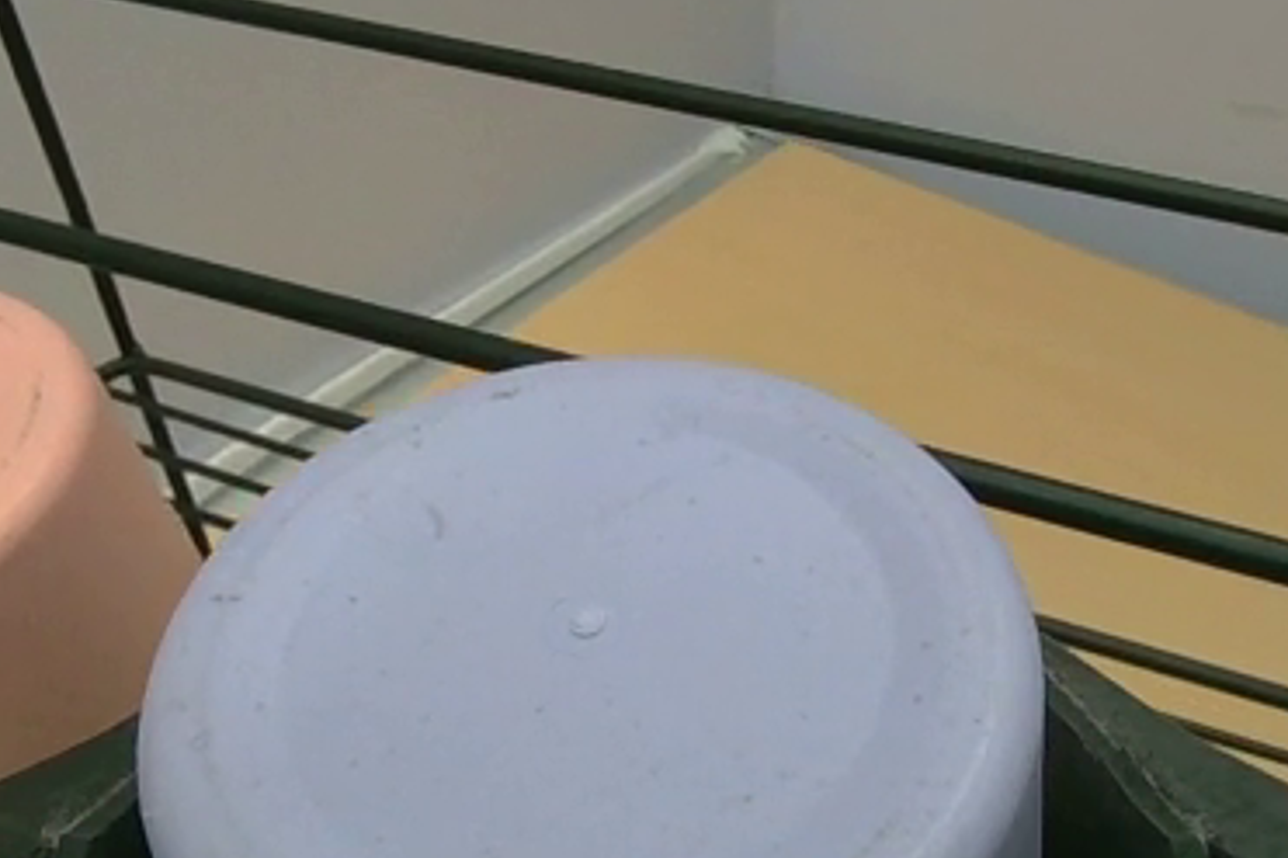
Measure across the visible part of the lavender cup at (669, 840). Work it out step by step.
Physical span ≈ 5.9 cm
Opposite edges: (151, 840), (1039, 840)
Span in pixels = 1039 - 151 = 888 px
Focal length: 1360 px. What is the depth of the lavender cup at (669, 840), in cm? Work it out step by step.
Distance = focal length × physical span / span in pixels = 1360 × 5.9 / 888 = 9.0 cm
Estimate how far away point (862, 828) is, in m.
0.08
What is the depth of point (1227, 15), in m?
0.57
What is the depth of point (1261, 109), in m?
0.58
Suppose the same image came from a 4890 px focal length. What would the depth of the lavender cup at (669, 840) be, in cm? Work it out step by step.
Distance = focal length × physical span / span in pixels = 4890 × 5.9 / 888 = 32.5 cm
